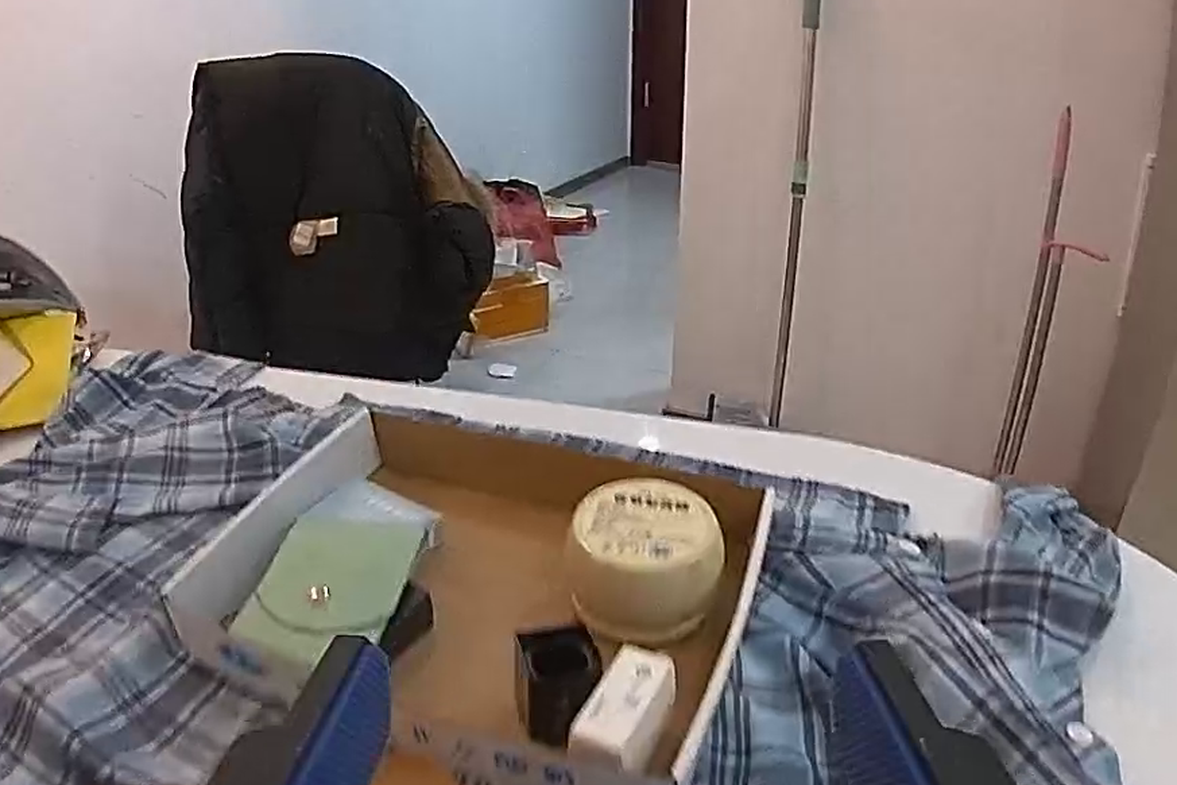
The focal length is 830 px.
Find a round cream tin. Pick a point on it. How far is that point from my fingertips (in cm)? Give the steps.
Where the fingertips would meet: at (609, 664), depth ≈ 12.9 cm
Round cream tin: at (645, 561), depth ≈ 35.5 cm
Ahead = object depth − fingertip depth = 35.5 − 12.9 = 22.6 cm
Right of the fingertips ≈ 1.7 cm
Down from the fingertips ≈ 1.8 cm
Straight-line distance = √(ahead² + right² + down²) = √(22.6² + 1.7² + 1.8²) = 22.7 cm
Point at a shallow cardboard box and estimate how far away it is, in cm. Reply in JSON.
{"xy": [473, 766], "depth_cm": 30.2}
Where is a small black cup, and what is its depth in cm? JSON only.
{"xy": [557, 676], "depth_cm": 30.3}
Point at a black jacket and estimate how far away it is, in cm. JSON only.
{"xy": [325, 251], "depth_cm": 148.9}
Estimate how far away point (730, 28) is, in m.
1.499
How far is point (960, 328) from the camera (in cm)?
155.1
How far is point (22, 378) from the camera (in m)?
0.570
